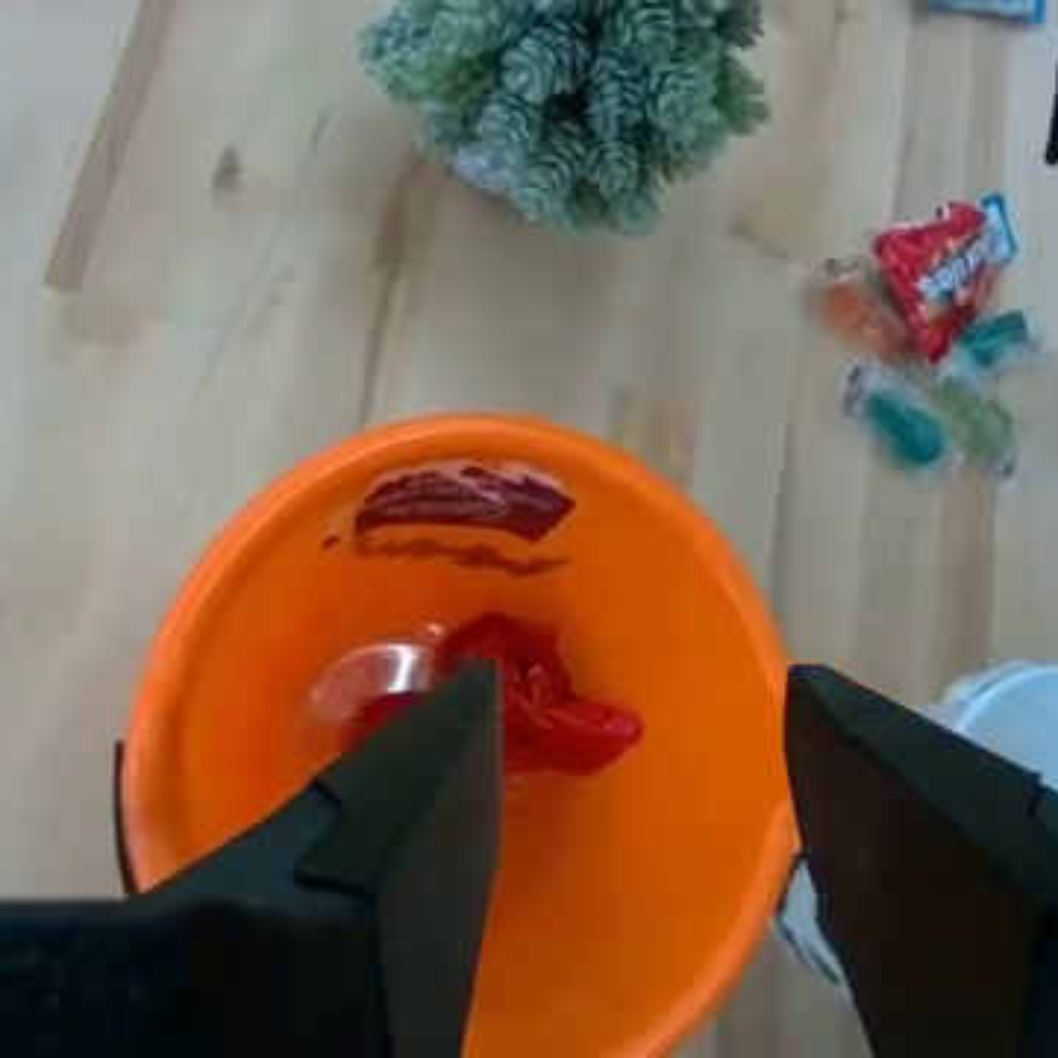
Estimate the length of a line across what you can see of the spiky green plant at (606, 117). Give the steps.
Actual size ≈ 12.0 cm
Endpoints: (421, 117), (765, 117)
Size in pixels = 765 − 421 = 344 px
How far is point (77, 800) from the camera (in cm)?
31.0
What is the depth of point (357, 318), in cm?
37.5
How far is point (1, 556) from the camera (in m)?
0.32
